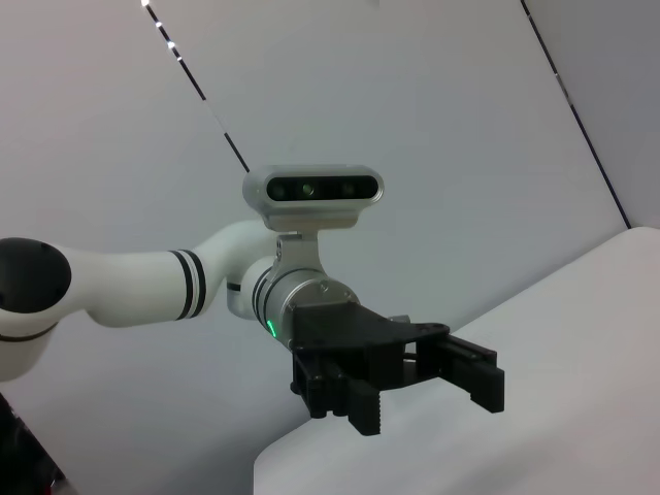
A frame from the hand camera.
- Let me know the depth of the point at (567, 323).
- Around 69.7 centimeters
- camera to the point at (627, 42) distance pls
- Around 64.4 centimeters
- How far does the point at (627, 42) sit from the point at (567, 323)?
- Around 30.1 centimeters
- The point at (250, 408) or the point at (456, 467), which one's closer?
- The point at (456, 467)
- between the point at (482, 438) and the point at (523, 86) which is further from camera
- The point at (523, 86)
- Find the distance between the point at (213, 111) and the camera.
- Around 69.6 centimeters
